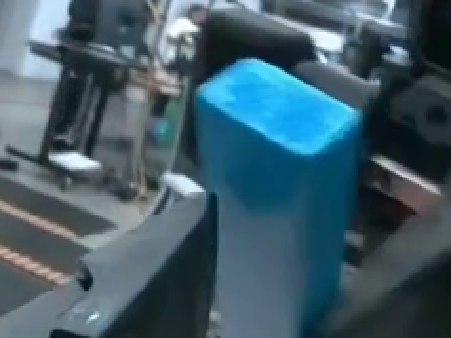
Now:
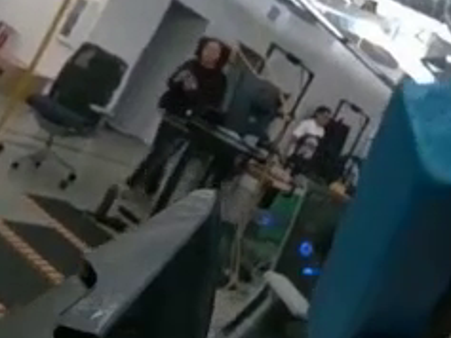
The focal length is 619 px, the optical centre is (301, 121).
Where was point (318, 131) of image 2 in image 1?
[194, 29]
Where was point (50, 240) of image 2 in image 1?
out of view
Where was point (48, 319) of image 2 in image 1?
on the gripper
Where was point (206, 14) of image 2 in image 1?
out of view
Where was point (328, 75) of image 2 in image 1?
out of view
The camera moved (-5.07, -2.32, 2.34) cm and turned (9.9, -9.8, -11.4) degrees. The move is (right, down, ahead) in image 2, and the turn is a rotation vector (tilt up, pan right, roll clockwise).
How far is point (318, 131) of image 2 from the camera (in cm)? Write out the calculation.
Match in image 1: (194, 29)
Lens distortion: small
With the camera's turn undone = (194, 29) rotated by (-9.9, 9.8, 11.4) degrees = (310, 128)
Shift in x = 310 - 318 = -8 px, too small to triangulate
Depth by eye ≈ 493.8 cm
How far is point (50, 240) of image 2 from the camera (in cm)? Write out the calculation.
Match in image 1: out of view, so can't triangulate
Depth by eye ≈ 344.6 cm
